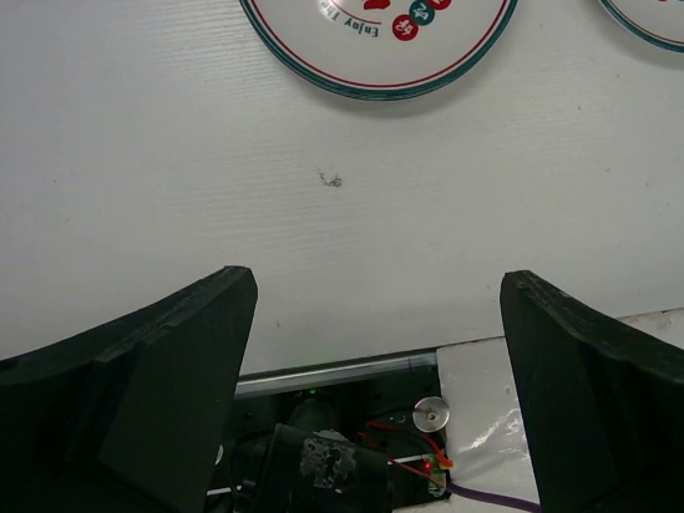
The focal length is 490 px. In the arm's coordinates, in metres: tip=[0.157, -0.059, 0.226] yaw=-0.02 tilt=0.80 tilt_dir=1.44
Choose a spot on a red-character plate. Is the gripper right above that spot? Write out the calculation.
Red-character plate: pixel (380, 8)
Spot straight below the gripper: (355, 218)
Error right in the image: about 0.017 m
Error up in the image: about 0.149 m
Image right, in the arm's axes = (cos(yaw), sin(yaw)) = (cos(-0.02), sin(-0.02)) = (1.000, -0.020)
Image up, in the arm's axes = (-sin(yaw), cos(yaw)) = (0.020, 1.000)
Move = error right * image right + error up * image up = 0.017 * (1.000, -0.020) + 0.149 * (0.020, 1.000) = (0.020, 0.149) m
New position = tip + move = (0.157, -0.059) + (0.020, 0.149) = (0.177, 0.090) m
Distance to move = sqrt(0.020^2 + 0.149^2) = 0.150 m
Lined up (within 0.02 m)? 0.150 >= 0.02, so no
